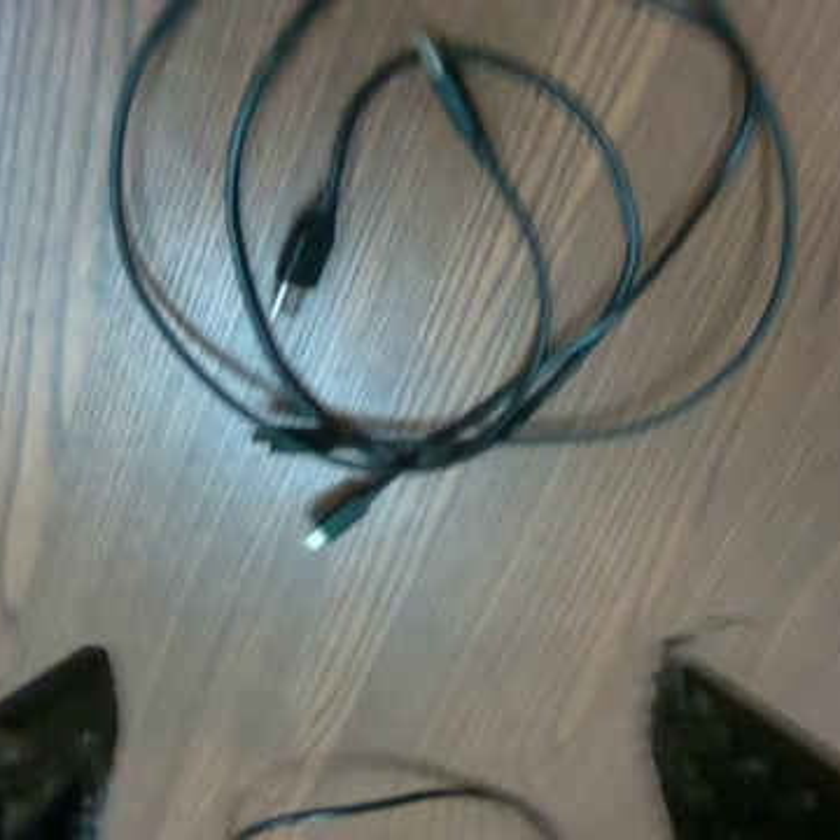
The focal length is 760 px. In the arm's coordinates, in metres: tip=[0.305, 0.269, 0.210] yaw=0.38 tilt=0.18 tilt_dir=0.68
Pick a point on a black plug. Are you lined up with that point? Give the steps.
Black plug: at (313, 229)
Where the gripper would land: (296, 290)
Error right in the picture ≈ 0.008 m
Error up in the picture ≈ 0.024 m
Picture right, in the arm's axes = (cos(yaw), sin(yaw)) = (cos(0.38), sin(0.38)) = (0.929, 0.371)
Picture up, in the arm's axes = (-sin(yaw), cos(yaw)) = (-0.371, 0.929)
Move = error right × picture right + error up × picture up = 0.008 × (0.929, 0.371) + 0.024 × (-0.371, 0.929) = (-0.001, 0.025) m
New position = tip + move = (0.305, 0.269) + (-0.001, 0.025) = (0.304, 0.294) m
Length of the move = √((-0.001)² + 0.025²) = 0.025 m
Lined up (within 0.02 m)? 0.025 ≥ 0.02, so no
